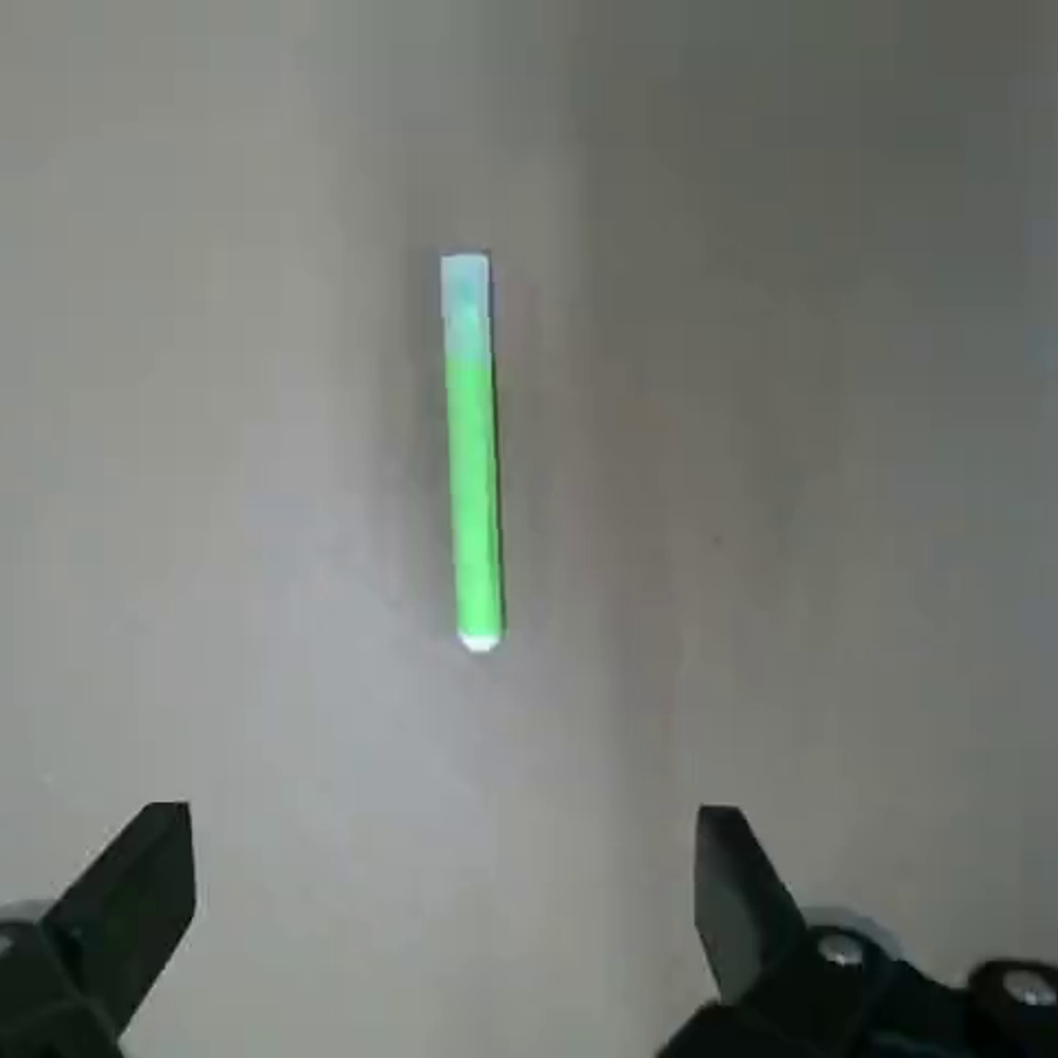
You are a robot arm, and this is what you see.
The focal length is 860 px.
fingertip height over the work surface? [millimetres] The drop is 150 mm.
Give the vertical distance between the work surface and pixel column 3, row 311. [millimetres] Its height is 0 mm.
